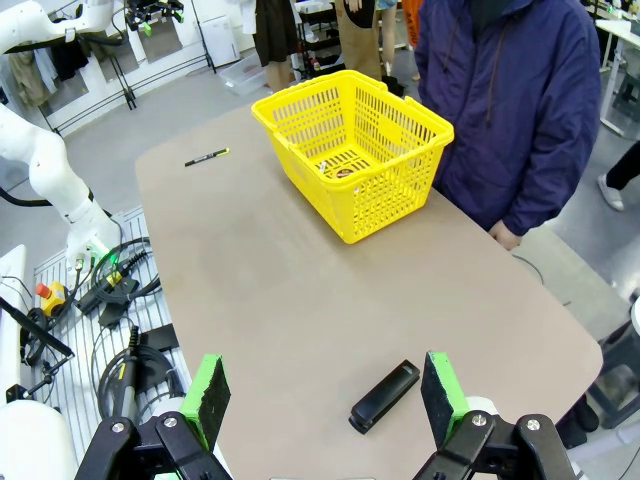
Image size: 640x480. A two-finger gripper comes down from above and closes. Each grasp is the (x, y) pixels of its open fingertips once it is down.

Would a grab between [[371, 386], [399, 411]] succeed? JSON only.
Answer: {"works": true}

